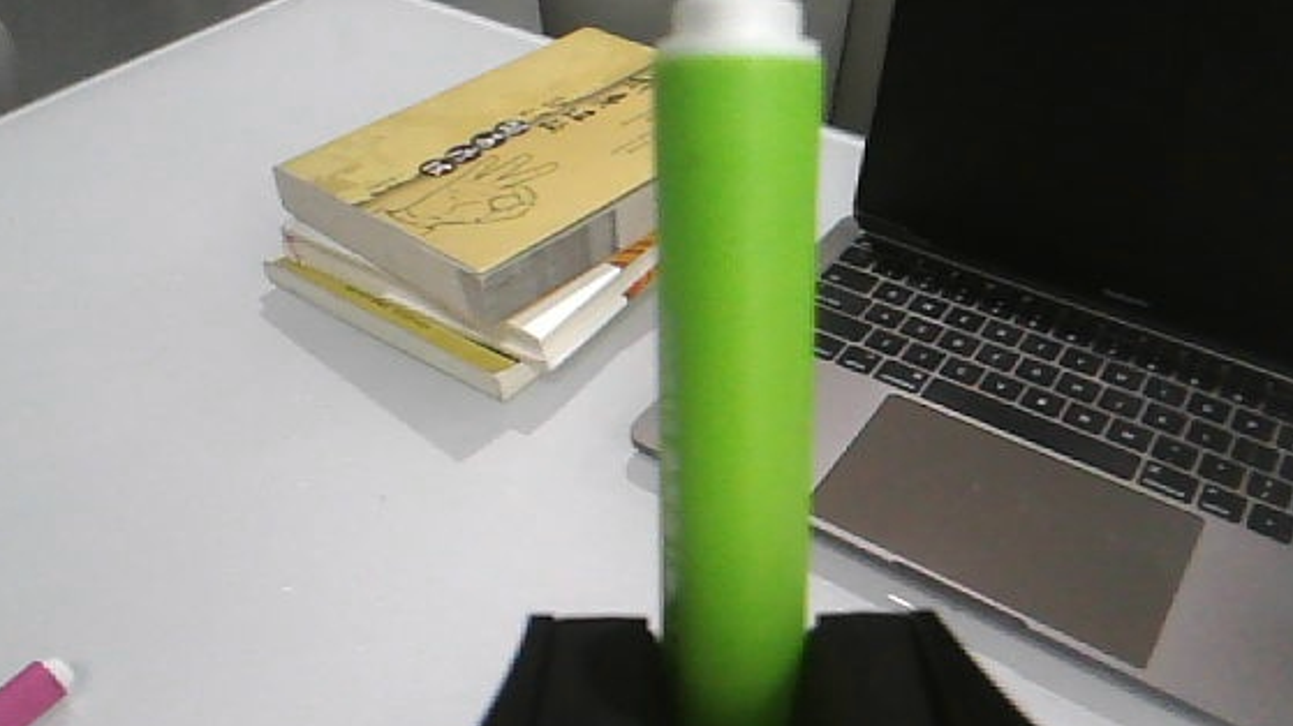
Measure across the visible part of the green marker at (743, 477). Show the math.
True size ≈ 1.3 cm
Opposite edges: (662, 477), (810, 477)
Apparent size = 810 - 662 = 148 px
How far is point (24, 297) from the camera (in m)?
0.554
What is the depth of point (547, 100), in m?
0.582
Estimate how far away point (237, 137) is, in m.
0.673
